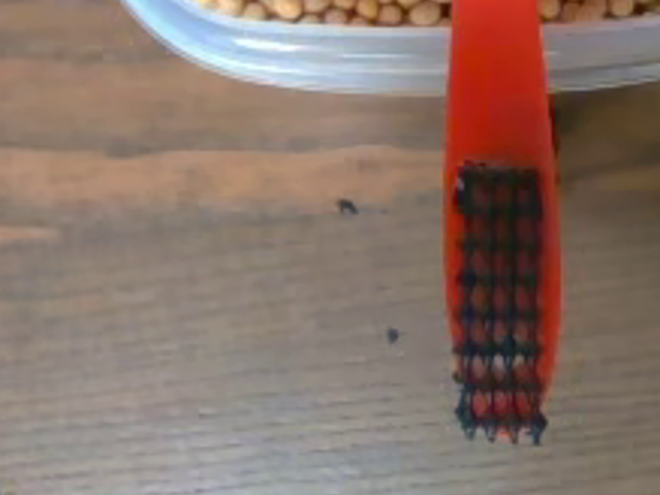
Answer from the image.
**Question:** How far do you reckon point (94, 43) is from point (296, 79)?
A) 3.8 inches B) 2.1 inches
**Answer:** A)

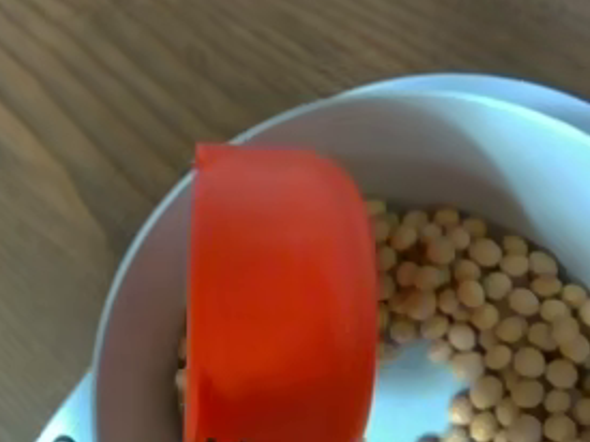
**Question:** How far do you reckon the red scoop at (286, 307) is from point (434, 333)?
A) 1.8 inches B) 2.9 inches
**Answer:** B)

